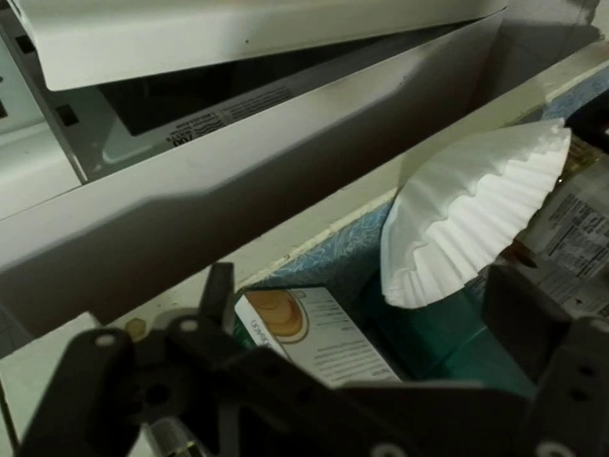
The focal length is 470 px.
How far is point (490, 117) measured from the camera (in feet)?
1.063

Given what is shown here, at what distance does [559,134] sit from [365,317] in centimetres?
18.3

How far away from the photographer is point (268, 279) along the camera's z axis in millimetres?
261

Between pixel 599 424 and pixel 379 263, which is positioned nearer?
pixel 599 424

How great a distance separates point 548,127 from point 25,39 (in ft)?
1.217

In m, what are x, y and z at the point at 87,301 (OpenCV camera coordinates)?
(-0.159, 0.054, 0.331)

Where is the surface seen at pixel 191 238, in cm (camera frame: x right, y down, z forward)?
(-8.8, 0.8, 35.7)

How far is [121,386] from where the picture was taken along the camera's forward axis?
0.311 feet

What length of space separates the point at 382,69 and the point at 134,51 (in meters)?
0.197

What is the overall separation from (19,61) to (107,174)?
105mm

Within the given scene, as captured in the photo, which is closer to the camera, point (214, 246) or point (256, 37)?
point (256, 37)

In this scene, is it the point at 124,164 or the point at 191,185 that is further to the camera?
the point at 191,185

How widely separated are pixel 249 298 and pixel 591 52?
12.49 inches

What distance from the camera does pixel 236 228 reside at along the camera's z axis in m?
0.384

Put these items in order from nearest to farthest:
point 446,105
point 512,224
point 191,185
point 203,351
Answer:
point 203,351 → point 512,224 → point 191,185 → point 446,105

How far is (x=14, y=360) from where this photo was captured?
0.659 ft

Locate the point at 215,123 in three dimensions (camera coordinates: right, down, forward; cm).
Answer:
(-5.9, -7.0, 30.6)

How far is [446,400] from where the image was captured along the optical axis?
0.094 m

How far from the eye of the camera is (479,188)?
25.2 cm

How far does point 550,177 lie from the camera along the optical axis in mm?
276

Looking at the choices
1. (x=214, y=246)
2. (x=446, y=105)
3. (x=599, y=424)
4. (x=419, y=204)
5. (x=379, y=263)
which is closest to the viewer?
(x=599, y=424)

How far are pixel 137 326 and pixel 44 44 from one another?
140 millimetres

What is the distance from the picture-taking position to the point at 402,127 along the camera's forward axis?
44.1 cm
